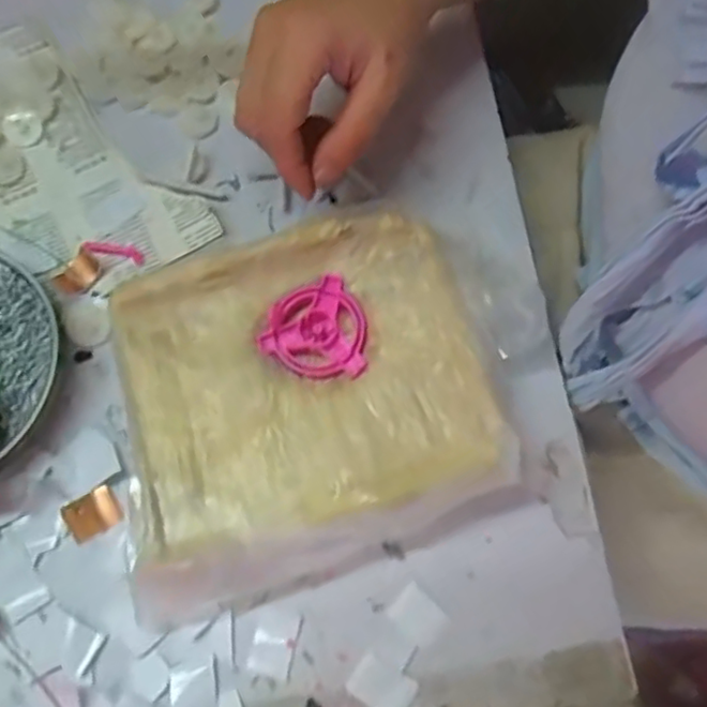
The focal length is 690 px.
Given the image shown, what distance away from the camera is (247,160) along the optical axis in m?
0.42

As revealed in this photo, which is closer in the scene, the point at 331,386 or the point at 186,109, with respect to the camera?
the point at 331,386

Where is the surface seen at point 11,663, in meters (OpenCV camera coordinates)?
(-0.161, 0.145, 0.325)

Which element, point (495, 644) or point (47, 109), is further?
point (47, 109)

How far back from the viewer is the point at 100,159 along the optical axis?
421 mm

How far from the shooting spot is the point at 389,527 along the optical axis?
32.3 cm

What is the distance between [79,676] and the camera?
0.33 m

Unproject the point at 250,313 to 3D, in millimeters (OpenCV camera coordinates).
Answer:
(-54, -21, 361)

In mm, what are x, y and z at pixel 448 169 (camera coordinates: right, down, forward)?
(57, -111, 418)

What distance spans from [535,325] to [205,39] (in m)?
0.29

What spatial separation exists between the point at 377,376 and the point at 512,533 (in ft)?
0.35

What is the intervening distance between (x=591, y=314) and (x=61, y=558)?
286mm

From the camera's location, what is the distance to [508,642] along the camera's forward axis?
1.092 feet

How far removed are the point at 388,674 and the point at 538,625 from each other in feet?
0.25

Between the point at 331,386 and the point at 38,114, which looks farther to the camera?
the point at 38,114

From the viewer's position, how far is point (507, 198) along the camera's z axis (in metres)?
0.41

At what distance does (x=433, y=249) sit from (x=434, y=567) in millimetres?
165

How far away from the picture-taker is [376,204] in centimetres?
39.2

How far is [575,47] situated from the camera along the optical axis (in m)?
0.90

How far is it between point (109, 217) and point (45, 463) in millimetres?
146

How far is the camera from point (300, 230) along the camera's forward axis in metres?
0.36
